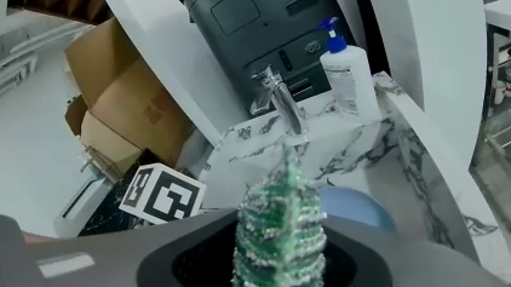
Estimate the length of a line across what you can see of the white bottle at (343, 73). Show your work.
Physical size ~ 7.1 cm
Endpoints: (328, 79), (367, 64)
Size in pixels = sqrt((367 - 328)**2 + (79 - 64)**2) = 42 px
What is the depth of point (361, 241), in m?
0.063
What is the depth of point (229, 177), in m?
0.445
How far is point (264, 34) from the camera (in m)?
0.630
